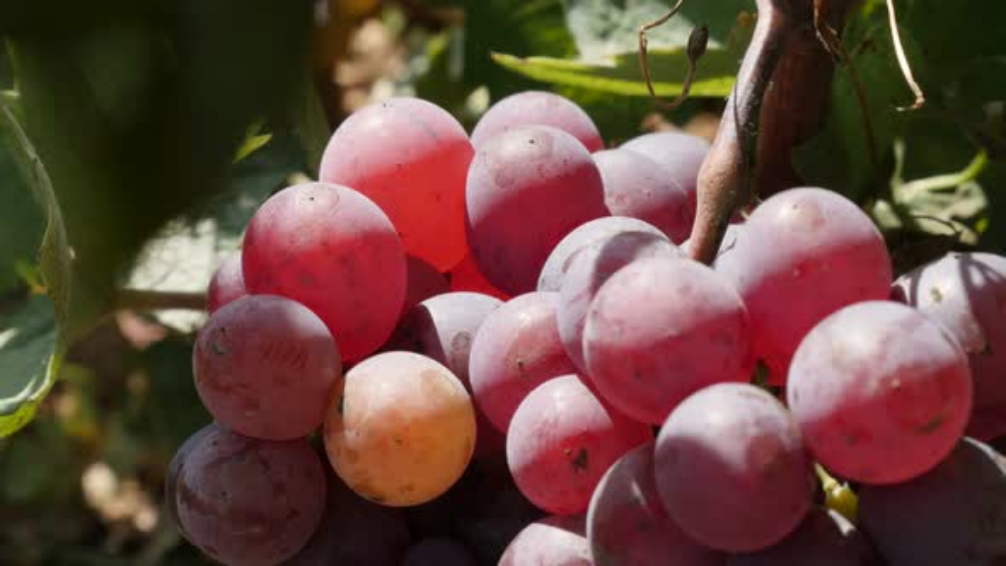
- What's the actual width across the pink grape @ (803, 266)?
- 18 millimeters
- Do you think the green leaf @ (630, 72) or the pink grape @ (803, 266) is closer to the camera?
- the pink grape
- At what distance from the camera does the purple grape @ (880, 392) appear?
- 167 millimeters
